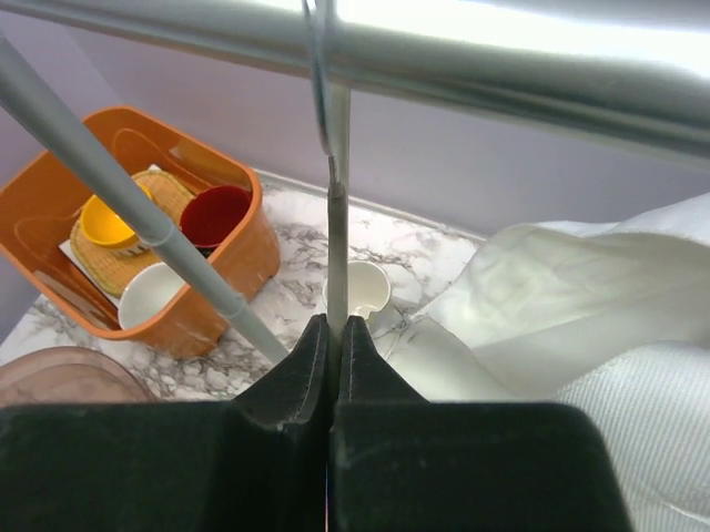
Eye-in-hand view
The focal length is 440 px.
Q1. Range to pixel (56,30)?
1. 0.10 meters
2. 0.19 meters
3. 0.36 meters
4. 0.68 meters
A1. 4

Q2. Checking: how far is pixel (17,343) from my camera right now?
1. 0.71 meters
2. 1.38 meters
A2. 1

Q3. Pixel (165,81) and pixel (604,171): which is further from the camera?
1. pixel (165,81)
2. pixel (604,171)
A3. 1

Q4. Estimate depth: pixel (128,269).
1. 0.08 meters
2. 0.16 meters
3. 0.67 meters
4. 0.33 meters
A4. 3

